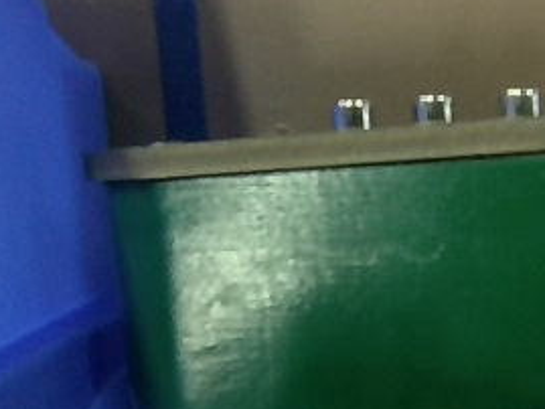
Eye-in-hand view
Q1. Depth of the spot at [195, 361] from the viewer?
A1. roughly 18.6 centimetres

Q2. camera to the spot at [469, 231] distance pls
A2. roughly 17.3 centimetres

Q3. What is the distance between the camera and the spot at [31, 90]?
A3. roughly 18.0 centimetres

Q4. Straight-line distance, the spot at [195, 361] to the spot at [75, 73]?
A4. roughly 6.4 centimetres

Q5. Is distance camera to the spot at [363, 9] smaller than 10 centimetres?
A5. no

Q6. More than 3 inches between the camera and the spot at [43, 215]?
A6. yes

